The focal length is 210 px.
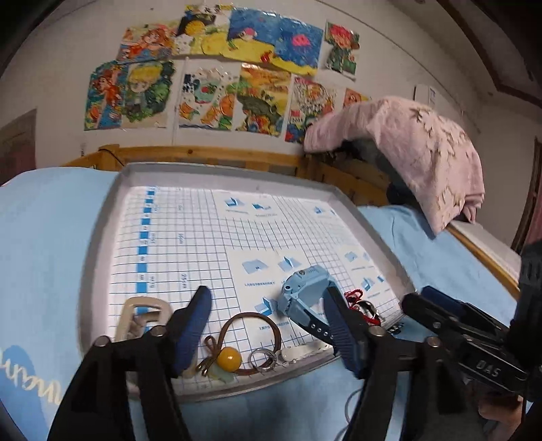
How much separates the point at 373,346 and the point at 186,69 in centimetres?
112.9

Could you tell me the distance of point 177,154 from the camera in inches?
33.85

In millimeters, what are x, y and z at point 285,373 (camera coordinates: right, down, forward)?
(12, 96, 124)

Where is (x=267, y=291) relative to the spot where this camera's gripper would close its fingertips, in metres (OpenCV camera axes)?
(0.000, 0.017, 0.062)

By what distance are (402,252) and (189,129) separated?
99.0cm

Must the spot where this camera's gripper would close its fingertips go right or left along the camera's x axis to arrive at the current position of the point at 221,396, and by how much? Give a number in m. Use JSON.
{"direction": "left", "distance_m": 0.028}

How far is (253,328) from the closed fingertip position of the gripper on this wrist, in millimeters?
54

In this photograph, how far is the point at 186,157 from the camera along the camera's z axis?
0.877 metres

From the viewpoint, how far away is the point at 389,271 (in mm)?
270

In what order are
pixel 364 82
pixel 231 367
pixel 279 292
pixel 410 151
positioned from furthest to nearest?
pixel 364 82 > pixel 410 151 > pixel 279 292 > pixel 231 367

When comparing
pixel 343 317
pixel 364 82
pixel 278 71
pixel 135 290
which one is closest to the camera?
pixel 343 317

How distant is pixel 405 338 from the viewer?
0.594ft

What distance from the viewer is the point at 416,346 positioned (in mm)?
62

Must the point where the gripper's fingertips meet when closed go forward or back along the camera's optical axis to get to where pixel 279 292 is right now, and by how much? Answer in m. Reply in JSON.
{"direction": "forward", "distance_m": 0.066}

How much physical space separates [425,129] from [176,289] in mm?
648

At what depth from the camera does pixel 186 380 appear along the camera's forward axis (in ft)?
0.343

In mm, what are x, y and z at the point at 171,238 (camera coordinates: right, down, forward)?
(-98, 2, 197)

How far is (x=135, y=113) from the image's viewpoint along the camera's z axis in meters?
0.732

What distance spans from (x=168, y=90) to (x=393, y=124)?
0.950 m

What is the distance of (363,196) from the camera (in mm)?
733

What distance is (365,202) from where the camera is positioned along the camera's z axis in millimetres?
728

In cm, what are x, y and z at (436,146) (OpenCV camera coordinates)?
(43.0, -22.8, 36.2)

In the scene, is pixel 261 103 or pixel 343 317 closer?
pixel 343 317

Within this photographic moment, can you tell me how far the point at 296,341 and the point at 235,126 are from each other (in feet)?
3.272

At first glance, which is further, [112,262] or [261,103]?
[261,103]

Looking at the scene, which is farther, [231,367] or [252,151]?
[252,151]

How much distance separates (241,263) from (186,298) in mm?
67
